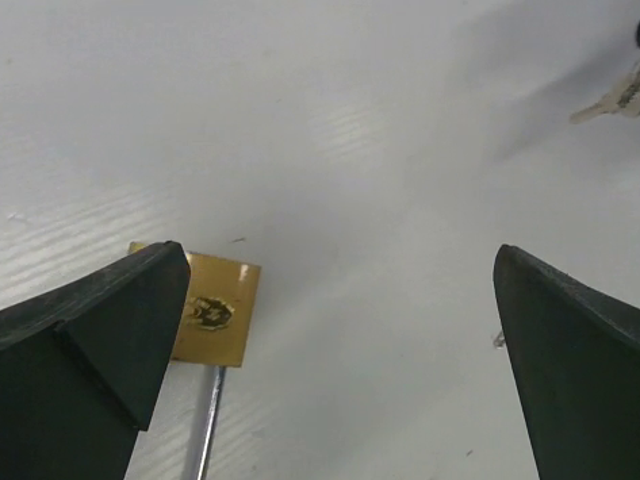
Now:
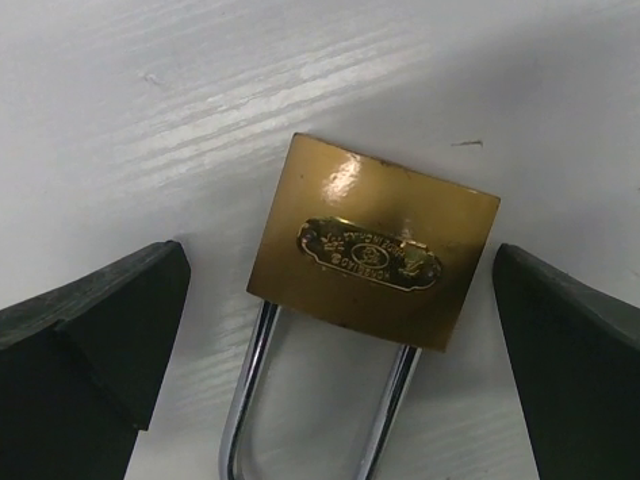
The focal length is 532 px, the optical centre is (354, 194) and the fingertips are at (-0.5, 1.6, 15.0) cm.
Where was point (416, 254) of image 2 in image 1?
[216, 305]
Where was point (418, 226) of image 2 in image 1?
[215, 288]
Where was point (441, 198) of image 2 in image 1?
[227, 269]
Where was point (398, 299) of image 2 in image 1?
[209, 335]
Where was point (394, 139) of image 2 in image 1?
[193, 241]
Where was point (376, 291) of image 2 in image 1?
[195, 332]
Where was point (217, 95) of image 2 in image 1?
[69, 225]
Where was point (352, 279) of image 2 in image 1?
[178, 327]
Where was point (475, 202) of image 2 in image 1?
[247, 270]
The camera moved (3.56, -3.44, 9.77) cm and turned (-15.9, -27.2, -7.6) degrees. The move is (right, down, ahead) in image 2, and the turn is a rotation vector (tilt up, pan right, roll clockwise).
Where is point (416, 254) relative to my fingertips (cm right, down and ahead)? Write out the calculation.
In image 1: (216, 305)
Lens distortion: small
Without the rotation = (216, 305) rotated by (15.9, 27.2, 7.6) degrees = (471, 151)
Shift in y = 151 - 254 = -103 px
Pixels from centre = 151 - 194 = -43 px
Depth = (focal length * move down - pixels from centre * move ahead) / shift = (532 * (-3.44) - (-43) * 9.77) / (-103) = (-1830.08 - (-420.11)) / (-103) = -1409.97 / (-103) = 13.7 cm
Right of the camera = (x - centre x) * depth / focal length = (416 - 354) * 13.7 / 532 = 1.6 cm
Down from the camera = (y - centre y) * depth / focal length = (254 - 194) * 13.7 / 532 = 1.5 cm
From the fingertips = (right, down, depth) - fingertips = (1.6, 1.5, 13.7) - (-0.5, 1.6, 15.0) = (2.1, -0.1, -1.3) cm
Would closing now pinch that exact spot? maybe
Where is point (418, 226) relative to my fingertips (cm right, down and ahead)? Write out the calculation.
In image 1: (215, 288)
Lens distortion: small
Without the rotation = (215, 288) rotated by (15.9, 27.2, 7.6) degrees = (472, 135)
Shift in y = 135 - 226 = -91 px
Pixels from centre = 135 - 194 = -59 px
Depth = (focal length * move down - pixels from centre * move ahead) / shift = (532 * (-3.44) - (-59) * 9.77) / (-91) = (-1830.08 - (-576.43)) / (-91) = -1253.65 / (-91) = 13.8 cm
Right of the camera = (x - centre x) * depth / focal length = (418 - 354) * 13.8 / 532 = 1.7 cm
Down from the camera = (y - centre y) * depth / focal length = (226 - 194) * 13.8 / 532 = 0.8 cm
From the fingertips = (right, down, depth) - fingertips = (1.7, 0.8, 13.8) - (-0.5, 1.6, 15.0) = (2.2, -0.8, -1.2) cm
Would closing now pinch that exact spot? maybe
